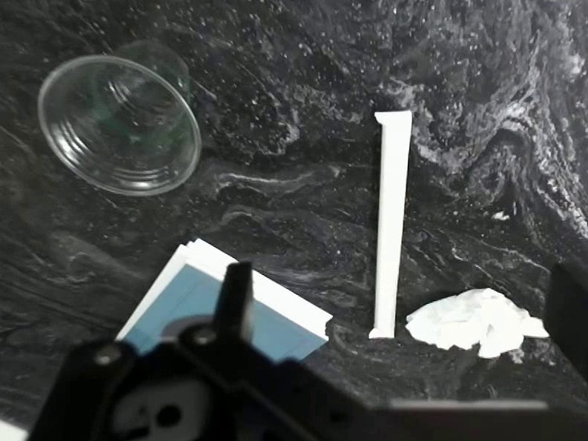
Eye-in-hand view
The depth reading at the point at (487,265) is 459mm.
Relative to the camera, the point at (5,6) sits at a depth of 379mm.
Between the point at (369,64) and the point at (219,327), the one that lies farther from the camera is the point at (369,64).
